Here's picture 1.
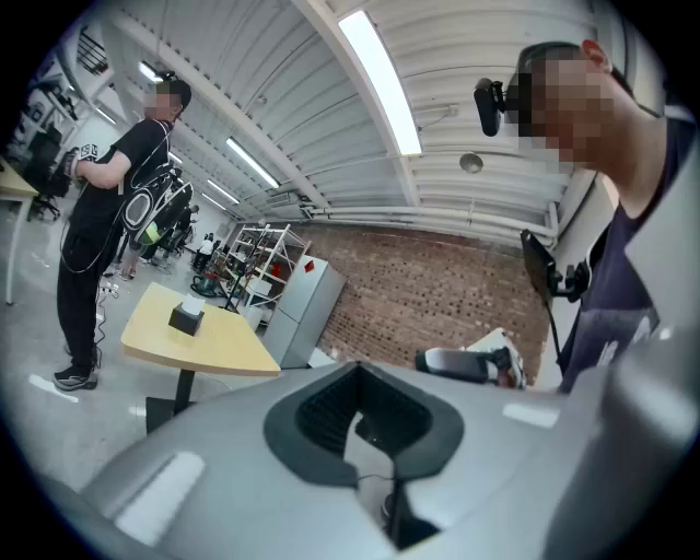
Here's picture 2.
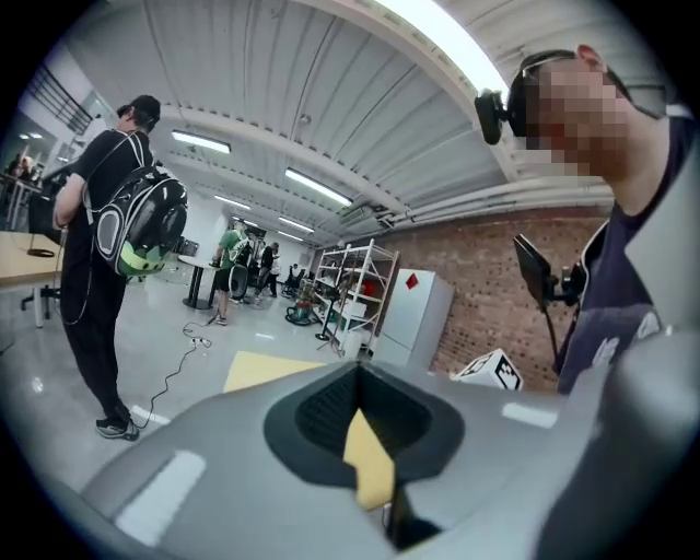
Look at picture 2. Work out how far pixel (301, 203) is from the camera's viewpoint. 12.7 ft
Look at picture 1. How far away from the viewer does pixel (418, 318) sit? 5.9 ft
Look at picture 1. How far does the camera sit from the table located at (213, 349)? 1.6 ft
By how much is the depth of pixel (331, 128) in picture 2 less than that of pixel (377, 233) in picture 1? 3.2 ft
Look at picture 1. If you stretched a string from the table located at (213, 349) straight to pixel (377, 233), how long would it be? 8.1 ft
